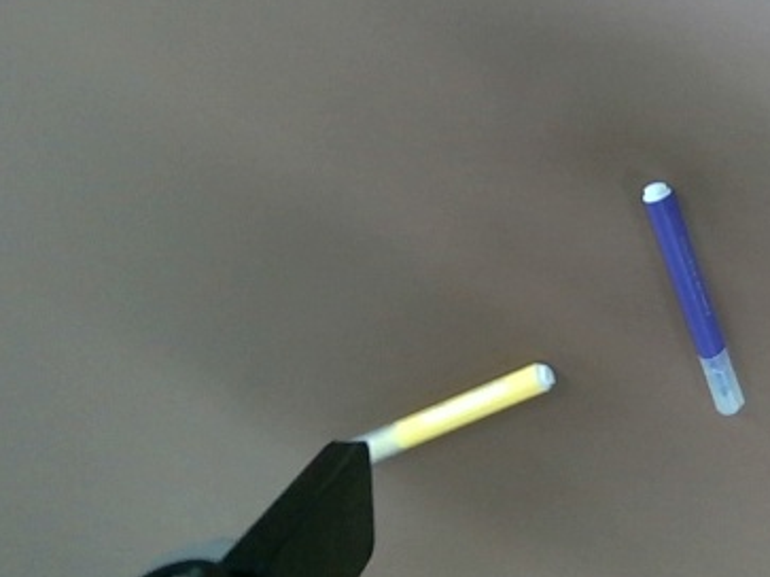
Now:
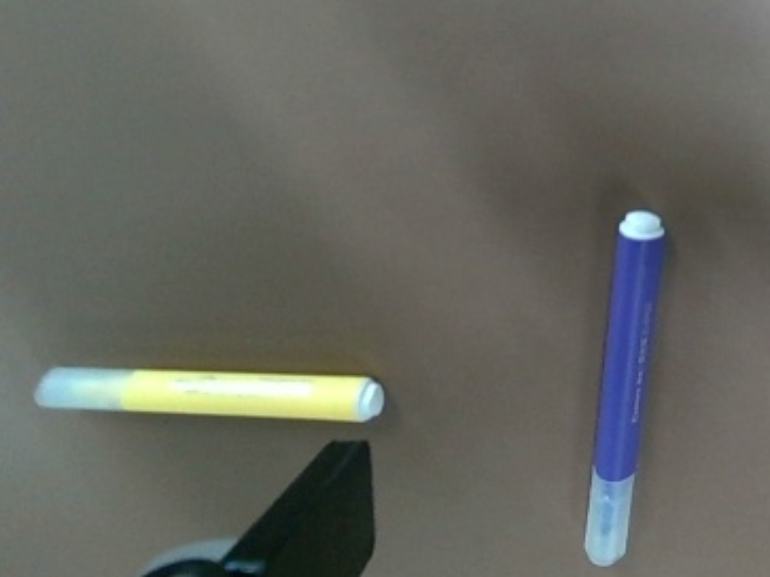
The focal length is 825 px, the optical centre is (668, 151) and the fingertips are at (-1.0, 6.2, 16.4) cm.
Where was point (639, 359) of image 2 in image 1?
[693, 274]
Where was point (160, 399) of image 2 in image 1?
[420, 432]
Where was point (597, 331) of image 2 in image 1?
[661, 270]
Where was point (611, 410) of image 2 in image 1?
[690, 312]
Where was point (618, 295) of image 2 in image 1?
[661, 239]
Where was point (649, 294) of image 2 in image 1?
[679, 231]
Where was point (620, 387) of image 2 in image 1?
[689, 296]
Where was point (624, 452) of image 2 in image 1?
[711, 335]
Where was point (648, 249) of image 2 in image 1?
[664, 204]
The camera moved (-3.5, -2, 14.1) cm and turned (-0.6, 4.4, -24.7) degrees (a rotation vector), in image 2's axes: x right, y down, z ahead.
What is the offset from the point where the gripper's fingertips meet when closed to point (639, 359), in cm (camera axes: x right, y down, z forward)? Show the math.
Match in image 1: (693, 274)
Lens distortion: small
Corrected for the turn = (693, 274) rotated by (0.6, -4.4, 24.7) degrees = (580, 252)
Parallax in y = 252 − 359 = -107 px
Pixels from centre = 252 − 151 = 101 px
Depth = (focal length × move down − pixels from centre × move ahead) ÷ parallax = (825 × (-2) − 101 × 14.1) ÷ (-107) = (-1650 − 1424.1) ÷ (-107) = -3074.1 ÷ (-107) = 28.7 cm
Right of the camera = (x − centre x) × depth ÷ focal length = (639 − 668) × 28.7 ÷ 825 = -1.0 cm
Down from the camera = (y − centre y) × depth ÷ focal length = (359 − 151) × 28.7 ÷ 825 = 7.2 cm
From the fingertips = (right, down, depth) − fingertips = (-1.0, 7.2, 28.7) − (-1.0, 6.2, 16.4) = (0.0, 1.0, 12.3) cm
Between the fingers? no
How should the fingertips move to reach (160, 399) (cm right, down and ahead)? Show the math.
Match in image 1: (420, 432)
Lens distortion: small
Corrected for the turn = (420, 432) rotated by (0.6, -4.4, 24.7) degrees = (255, 285)
Parallax in y = 285 − 399 = -114 px
Pixels from centre = 285 − 151 = 134 px
Depth = (focal length × move down − pixels from centre × move ahead) ÷ parallax = (825 × (-2) − 134 × 14.1) ÷ (-114) = (-1650 − 1889.4) ÷ (-114) = -3539.4 ÷ (-114) = 31.0 cm
Right of the camera ≈ -19.3 cm
Down from the camera ≈ 9.5 cm
From the fingertips = (right, down, depth) − fingertips = (-19.3, 9.5, 31.0) − (-1.0, 6.2, 16.4) = (-18.3, 3.3, 14.6) cm
Between the fingers? no
